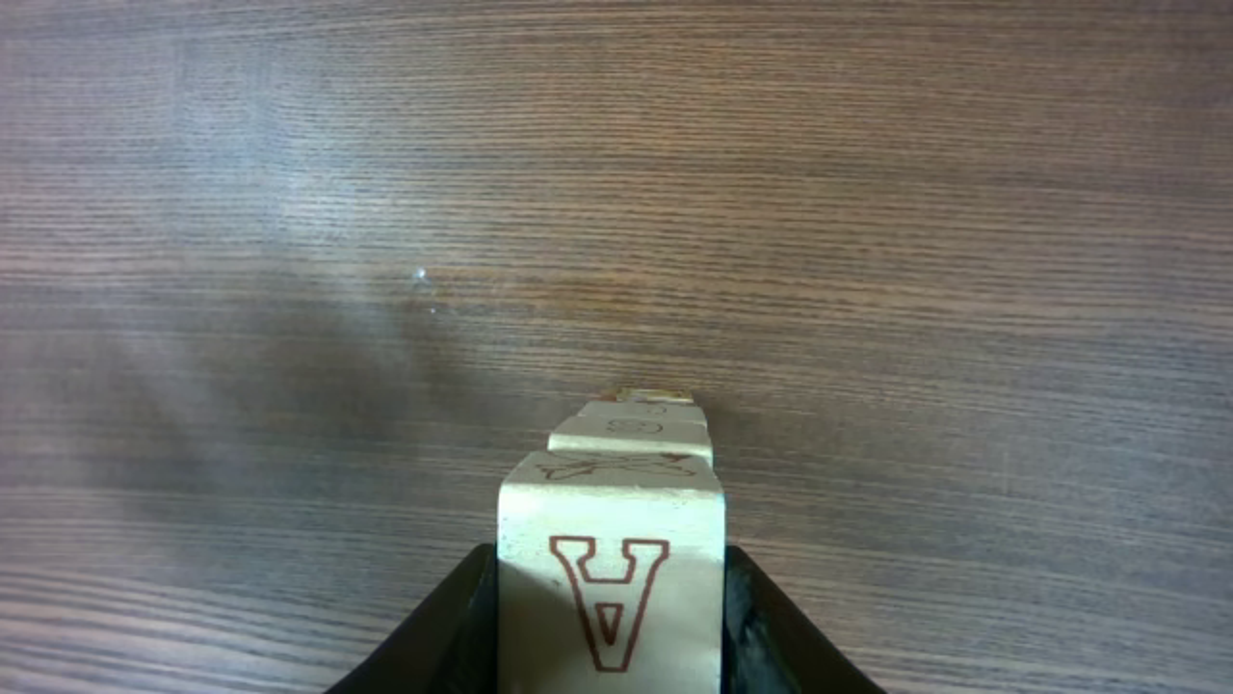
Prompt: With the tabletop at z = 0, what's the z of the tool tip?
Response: around 13.9 centimetres

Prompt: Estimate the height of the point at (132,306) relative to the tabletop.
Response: around 0.0 centimetres

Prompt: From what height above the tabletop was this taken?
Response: around 23.3 centimetres

